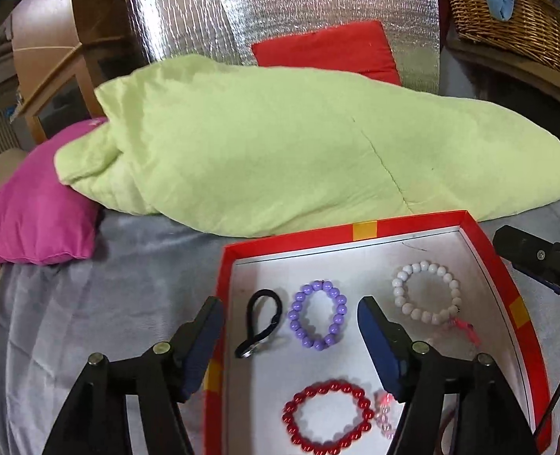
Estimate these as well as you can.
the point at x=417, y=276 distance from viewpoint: 7.6 inches
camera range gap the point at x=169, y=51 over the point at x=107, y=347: 14.5 inches
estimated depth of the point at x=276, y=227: 10.1 inches
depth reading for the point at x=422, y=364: 2.4 inches
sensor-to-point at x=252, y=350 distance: 7.0 inches
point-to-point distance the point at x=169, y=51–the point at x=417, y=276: 34.9 inches
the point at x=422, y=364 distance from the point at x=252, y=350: 5.8 inches
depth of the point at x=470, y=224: 7.7 inches
